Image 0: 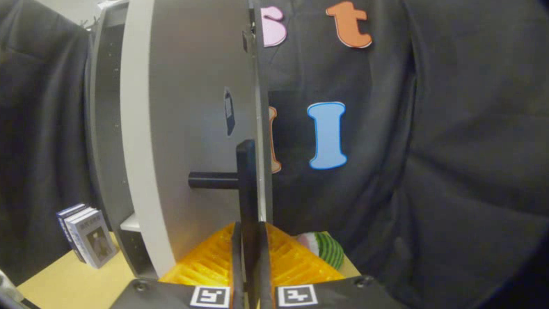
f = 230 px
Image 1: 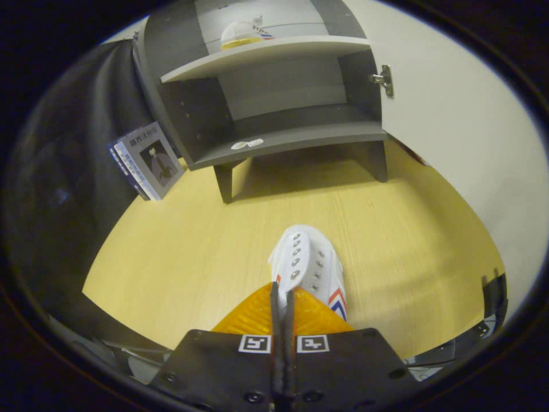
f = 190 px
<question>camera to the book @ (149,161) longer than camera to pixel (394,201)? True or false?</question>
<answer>True.</answer>
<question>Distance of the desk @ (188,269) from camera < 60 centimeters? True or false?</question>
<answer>True.</answer>
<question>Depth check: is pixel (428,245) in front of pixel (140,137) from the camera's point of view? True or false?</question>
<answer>True.</answer>
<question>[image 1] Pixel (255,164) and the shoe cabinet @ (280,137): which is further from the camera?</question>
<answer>It would be pixel (255,164).</answer>
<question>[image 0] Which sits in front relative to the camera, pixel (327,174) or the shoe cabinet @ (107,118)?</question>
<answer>Pretty sure it's the shoe cabinet @ (107,118).</answer>
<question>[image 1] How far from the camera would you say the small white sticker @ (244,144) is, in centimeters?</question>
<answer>Approximately 30.1 centimeters.</answer>
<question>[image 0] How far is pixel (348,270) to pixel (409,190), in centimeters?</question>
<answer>~48.5 centimeters</answer>
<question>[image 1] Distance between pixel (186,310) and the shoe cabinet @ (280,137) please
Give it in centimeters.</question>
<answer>Just about 36.0 centimeters.</answer>
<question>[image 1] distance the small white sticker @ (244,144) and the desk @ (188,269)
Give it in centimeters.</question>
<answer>Approximately 26.9 centimeters.</answer>
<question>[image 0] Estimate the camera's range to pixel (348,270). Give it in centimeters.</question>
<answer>Pixel (348,270) sits about 62.8 centimeters away.</answer>
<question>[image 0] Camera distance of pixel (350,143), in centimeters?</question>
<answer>85.8 centimeters.</answer>
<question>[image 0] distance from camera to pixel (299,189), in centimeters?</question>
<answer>That's 92.1 centimeters.</answer>
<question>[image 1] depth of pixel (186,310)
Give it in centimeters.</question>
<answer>Roughly 23.5 centimeters.</answer>
